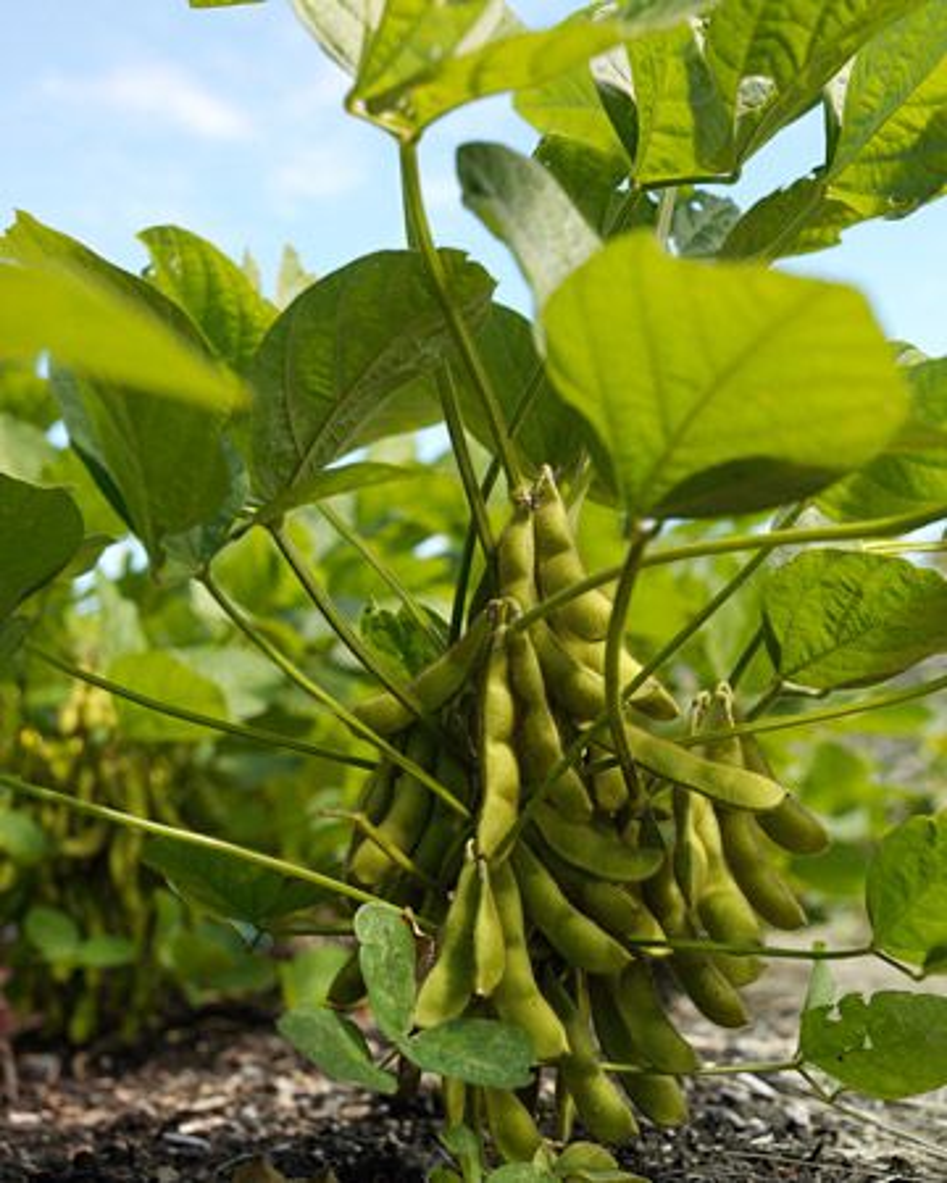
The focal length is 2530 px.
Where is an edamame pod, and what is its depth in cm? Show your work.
Location: (522, 976)
Edge pixels: (495, 868), (543, 1058)
Size in the image = √((543 - 495)² + (1058 - 868)²) = 196 px
True size ≈ 4.7 cm
Depth = focal length × true size / size in the image = 2530 × 4.7 / 196 = 60.7 cm
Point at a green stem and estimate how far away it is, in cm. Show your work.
Location: (195, 716)
Edge pixels: (27, 650), (377, 766)
Size in the image = √((377 - 27)² + (766 - 650)²) = 369 px
True size ≈ 9.3 cm
Depth = focal length × true size / size in the image = 2530 × 9.3 / 369 = 63.8 cm
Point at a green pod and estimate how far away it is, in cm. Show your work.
Location: (498, 755)
Edge pixels: (493, 855), (501, 629)
Size in the image = √((501 - 493)² + (855 - 629)²) = 226 px
True size ≈ 5.4 cm
Depth = focal length × true size / size in the image = 2530 × 5.4 / 226 = 60.5 cm
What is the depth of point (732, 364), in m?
0.491
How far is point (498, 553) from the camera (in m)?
0.630
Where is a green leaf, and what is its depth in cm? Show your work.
Location: (719, 377)
Edge pixels: (545, 332), (898, 424)
Size in the image = √((898 - 545)² + (424 - 332)²) = 365 px
True size ≈ 7.1 cm
Depth = focal length × true size / size in the image = 2530 × 7.1 / 365 = 49.2 cm
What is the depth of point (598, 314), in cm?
49.3
